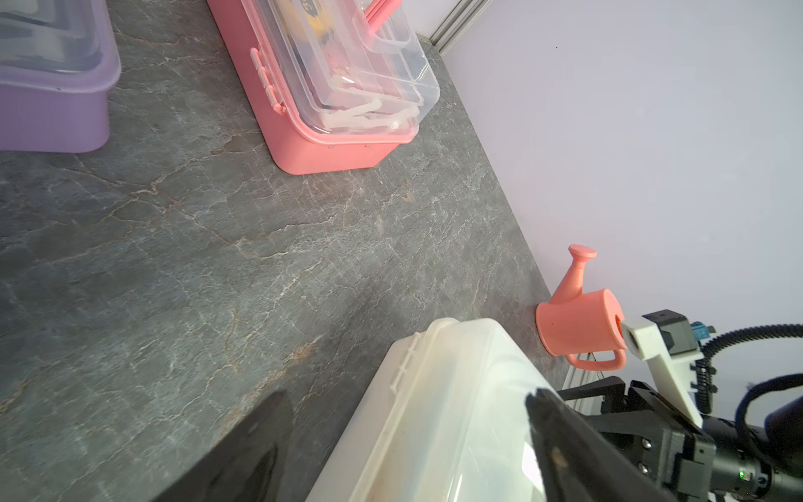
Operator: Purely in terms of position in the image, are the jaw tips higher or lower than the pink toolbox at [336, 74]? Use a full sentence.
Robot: In the image, the jaw tips appear lower than the pink toolbox at [336, 74].
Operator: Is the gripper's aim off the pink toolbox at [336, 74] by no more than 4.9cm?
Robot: no
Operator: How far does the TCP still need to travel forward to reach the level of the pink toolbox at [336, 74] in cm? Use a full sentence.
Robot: The forward offset of the pink toolbox at [336, 74] from the gripper's fingertips along the approach axis is 18.2cm.
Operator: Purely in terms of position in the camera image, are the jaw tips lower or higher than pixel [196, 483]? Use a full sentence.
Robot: The jaw tips are higher in the camera image.
